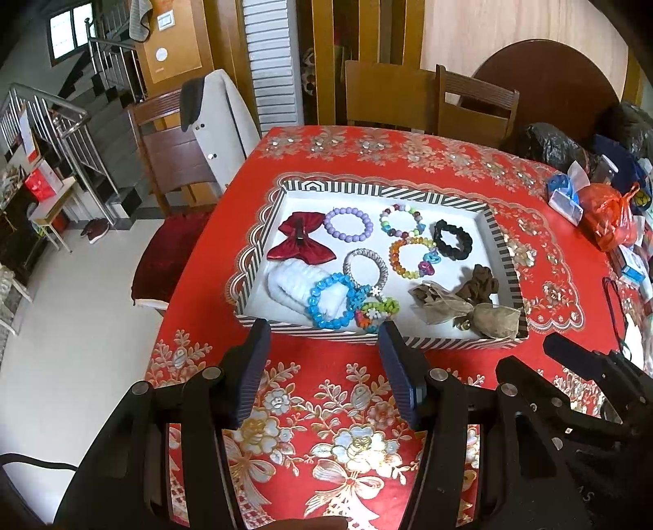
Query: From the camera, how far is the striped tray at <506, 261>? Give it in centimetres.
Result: Approx. 27.3cm.
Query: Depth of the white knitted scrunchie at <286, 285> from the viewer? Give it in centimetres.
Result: Approx. 25.3cm.
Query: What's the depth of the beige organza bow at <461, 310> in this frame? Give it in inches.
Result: Approx. 9.3in.
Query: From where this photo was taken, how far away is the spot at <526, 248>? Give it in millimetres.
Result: Approx. 325mm.
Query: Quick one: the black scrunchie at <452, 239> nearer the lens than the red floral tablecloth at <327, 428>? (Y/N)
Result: N.
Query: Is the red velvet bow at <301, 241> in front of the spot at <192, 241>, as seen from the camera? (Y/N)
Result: Y.
